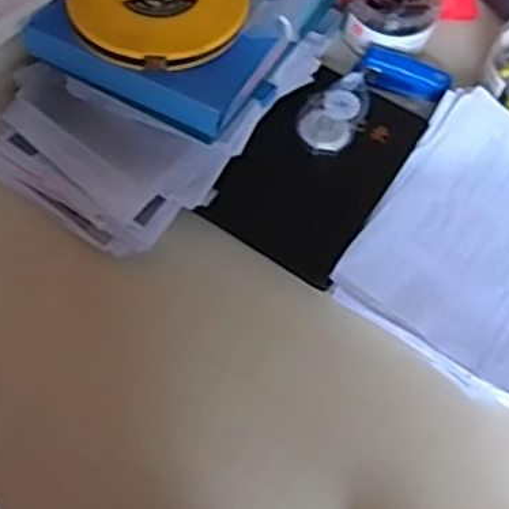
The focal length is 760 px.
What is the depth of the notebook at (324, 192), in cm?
86.7
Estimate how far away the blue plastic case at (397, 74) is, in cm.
96.0
